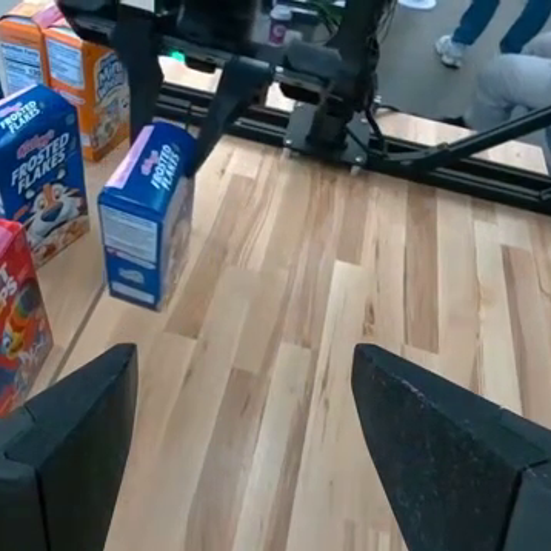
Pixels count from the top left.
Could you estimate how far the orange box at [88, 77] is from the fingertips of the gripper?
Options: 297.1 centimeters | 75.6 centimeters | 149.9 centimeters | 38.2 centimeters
38.2 centimeters
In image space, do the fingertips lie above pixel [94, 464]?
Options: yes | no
yes
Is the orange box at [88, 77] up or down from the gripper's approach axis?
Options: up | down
up
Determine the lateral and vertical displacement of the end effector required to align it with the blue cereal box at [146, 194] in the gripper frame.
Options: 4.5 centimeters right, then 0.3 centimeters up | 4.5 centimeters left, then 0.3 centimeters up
4.5 centimeters left, then 0.3 centimeters up
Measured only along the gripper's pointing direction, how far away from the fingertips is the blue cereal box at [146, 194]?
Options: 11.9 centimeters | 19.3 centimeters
19.3 centimeters
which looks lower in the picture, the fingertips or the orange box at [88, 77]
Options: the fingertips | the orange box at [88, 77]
the fingertips
